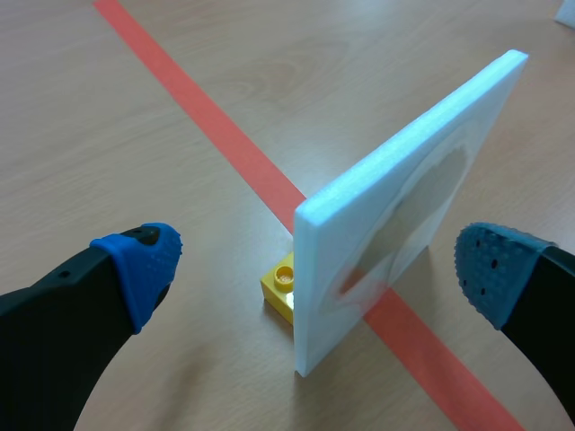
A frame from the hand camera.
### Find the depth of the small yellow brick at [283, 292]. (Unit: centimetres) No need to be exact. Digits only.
14

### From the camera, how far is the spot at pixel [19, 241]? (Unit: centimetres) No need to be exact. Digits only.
17

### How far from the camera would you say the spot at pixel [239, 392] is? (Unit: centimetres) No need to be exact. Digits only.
13

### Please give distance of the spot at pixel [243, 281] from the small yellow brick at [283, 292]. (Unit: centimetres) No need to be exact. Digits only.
3

